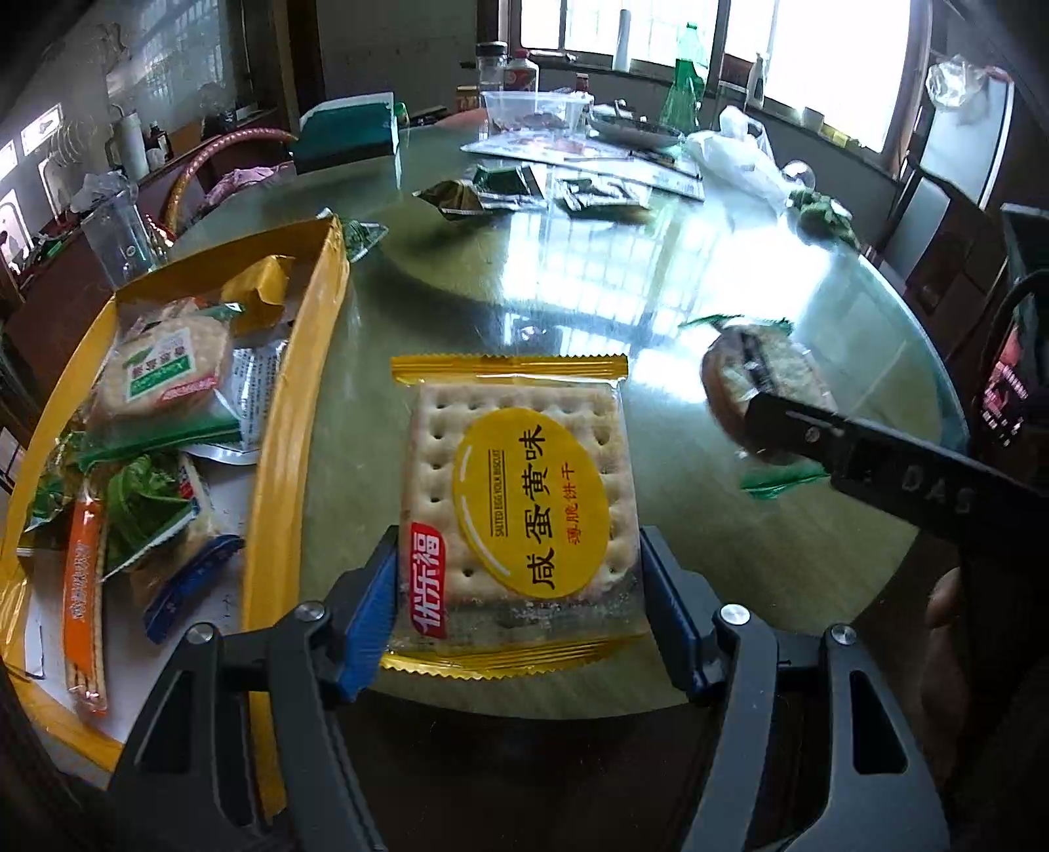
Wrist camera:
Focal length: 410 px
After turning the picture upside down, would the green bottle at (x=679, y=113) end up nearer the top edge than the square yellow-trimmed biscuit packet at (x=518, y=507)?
no
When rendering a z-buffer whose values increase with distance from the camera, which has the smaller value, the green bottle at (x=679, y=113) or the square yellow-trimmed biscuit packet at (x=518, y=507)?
the square yellow-trimmed biscuit packet
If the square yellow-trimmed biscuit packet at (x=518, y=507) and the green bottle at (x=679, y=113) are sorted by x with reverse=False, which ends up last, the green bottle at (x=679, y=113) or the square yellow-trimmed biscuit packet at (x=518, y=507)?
the green bottle
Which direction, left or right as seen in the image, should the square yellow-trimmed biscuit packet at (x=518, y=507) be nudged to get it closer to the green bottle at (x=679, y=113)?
right
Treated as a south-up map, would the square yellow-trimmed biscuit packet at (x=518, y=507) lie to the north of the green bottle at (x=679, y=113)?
yes
